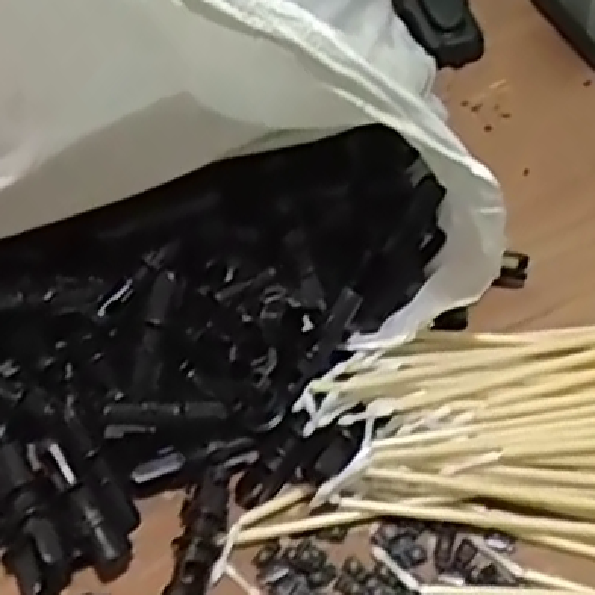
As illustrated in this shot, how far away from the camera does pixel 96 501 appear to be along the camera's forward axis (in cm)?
46.1

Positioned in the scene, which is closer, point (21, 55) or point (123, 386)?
point (21, 55)

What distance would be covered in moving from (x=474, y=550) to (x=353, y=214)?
0.626 ft

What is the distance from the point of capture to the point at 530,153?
638 mm

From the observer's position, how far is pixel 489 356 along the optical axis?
1.665 feet

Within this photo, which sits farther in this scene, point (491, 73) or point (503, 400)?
point (491, 73)

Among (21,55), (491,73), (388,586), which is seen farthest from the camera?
(491,73)

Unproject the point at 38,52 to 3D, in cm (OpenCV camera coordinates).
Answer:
(-10.6, -10.0, 39.8)

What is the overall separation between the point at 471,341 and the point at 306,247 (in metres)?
0.103

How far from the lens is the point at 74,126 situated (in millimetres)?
427

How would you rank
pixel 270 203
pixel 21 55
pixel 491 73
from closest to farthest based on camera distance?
pixel 21 55 < pixel 270 203 < pixel 491 73

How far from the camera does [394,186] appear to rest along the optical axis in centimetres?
56.2

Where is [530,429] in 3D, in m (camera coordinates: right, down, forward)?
(0.120, 0.068, 0.484)

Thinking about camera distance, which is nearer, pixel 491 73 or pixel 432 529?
pixel 432 529

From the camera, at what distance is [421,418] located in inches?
19.20

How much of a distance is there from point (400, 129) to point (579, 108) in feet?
0.995

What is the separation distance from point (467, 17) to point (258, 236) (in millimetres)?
268

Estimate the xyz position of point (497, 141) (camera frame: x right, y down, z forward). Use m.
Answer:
(0.136, -0.106, 0.646)

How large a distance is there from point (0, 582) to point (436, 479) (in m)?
0.218

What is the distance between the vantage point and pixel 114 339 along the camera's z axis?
1.694 feet

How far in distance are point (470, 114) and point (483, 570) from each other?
32.8 centimetres

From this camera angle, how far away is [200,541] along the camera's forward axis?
0.459m

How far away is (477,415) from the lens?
0.482 metres
